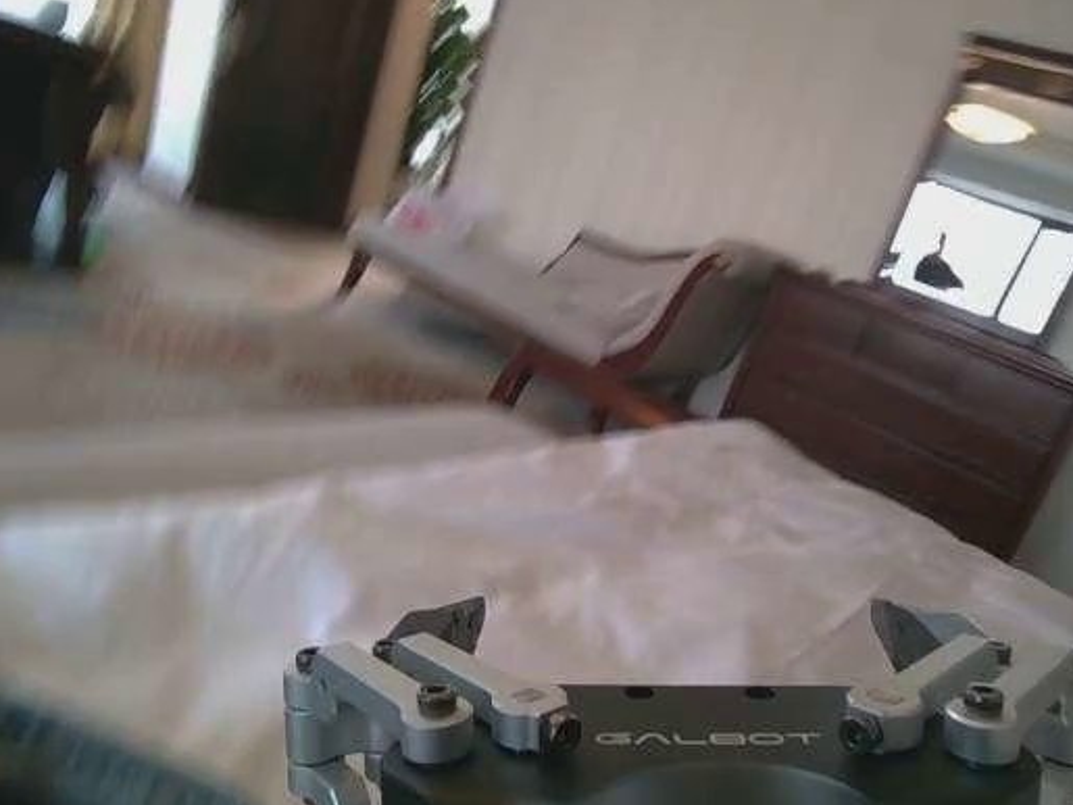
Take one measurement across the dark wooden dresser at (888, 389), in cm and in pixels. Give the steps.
Physical size ≈ 112.6 cm
Edge pixels: (761, 325), (1055, 473)
Apparent size = √((1055 - 761)² + (473 - 325)²) = 329 px
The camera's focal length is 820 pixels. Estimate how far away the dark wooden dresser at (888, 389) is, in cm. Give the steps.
Distance from the camera = focal length × physical size / apparent size = 820 × 112.6 / 329 = 280.6 cm
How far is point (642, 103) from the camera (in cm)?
378.2
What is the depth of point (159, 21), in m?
4.142
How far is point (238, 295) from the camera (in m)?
3.284
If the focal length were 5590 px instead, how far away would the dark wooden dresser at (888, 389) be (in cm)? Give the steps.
Distance from the camera = focal length × physical size / apparent size = 5590 × 112.6 / 329 = 1913.2 cm
